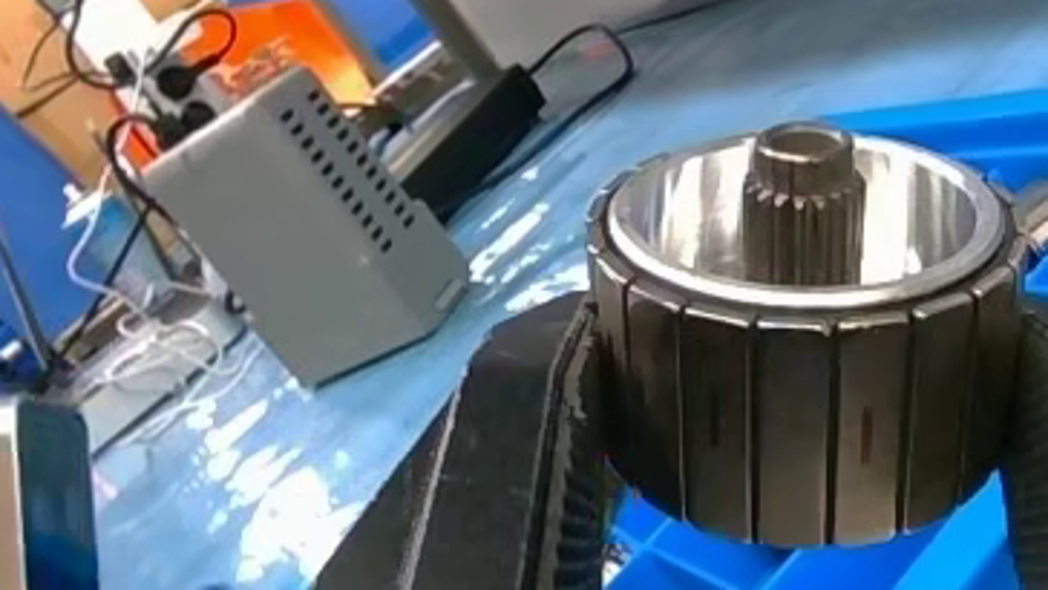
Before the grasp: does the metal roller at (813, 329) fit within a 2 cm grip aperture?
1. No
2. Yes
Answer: 1.
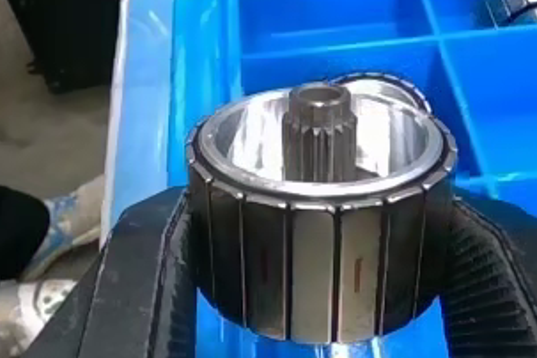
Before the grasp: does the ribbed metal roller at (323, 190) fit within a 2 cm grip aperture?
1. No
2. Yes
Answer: 1.
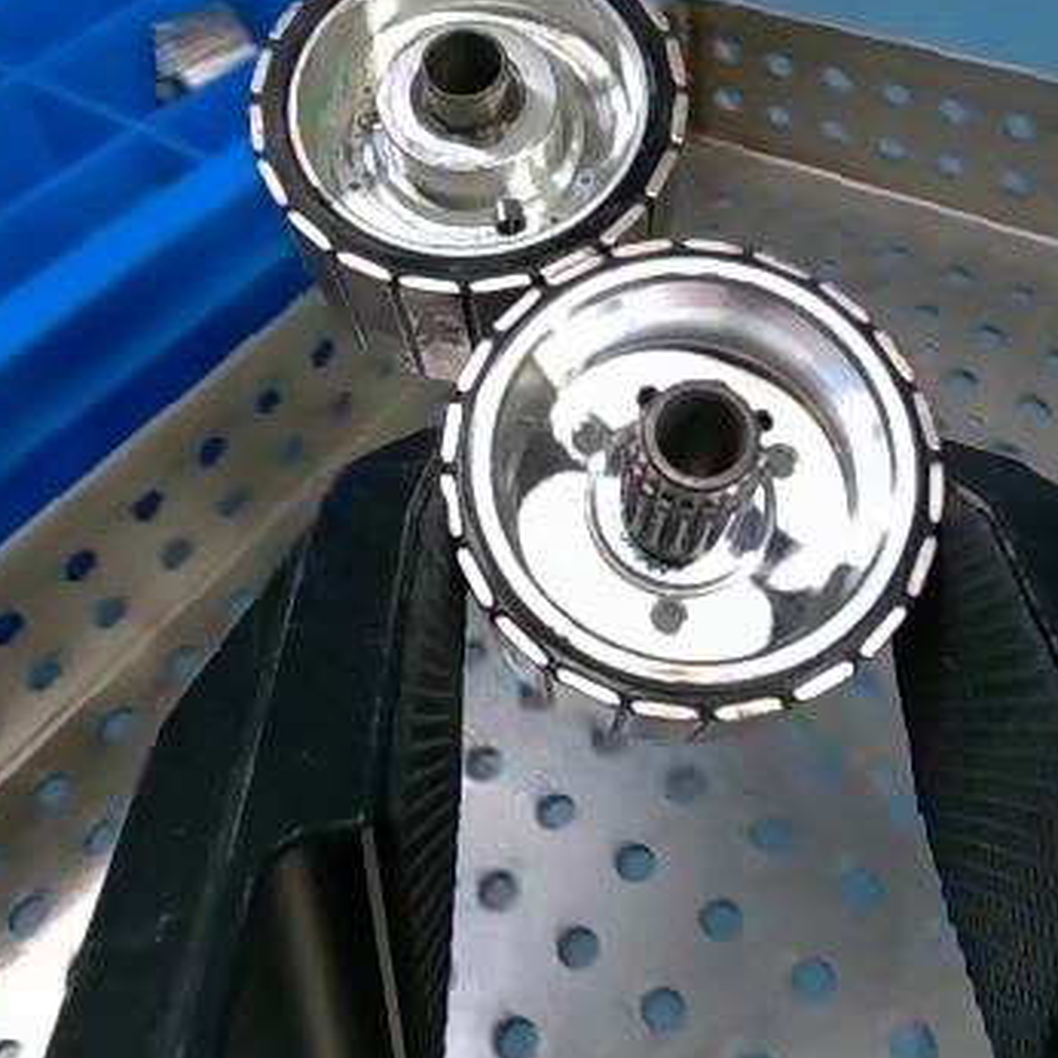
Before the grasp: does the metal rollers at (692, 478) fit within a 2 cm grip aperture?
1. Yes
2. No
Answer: 2.
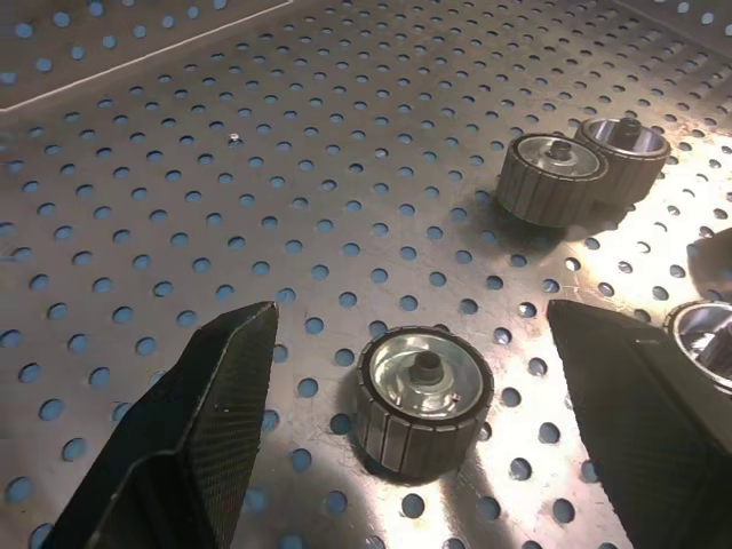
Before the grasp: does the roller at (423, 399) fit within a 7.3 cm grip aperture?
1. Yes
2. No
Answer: 1.
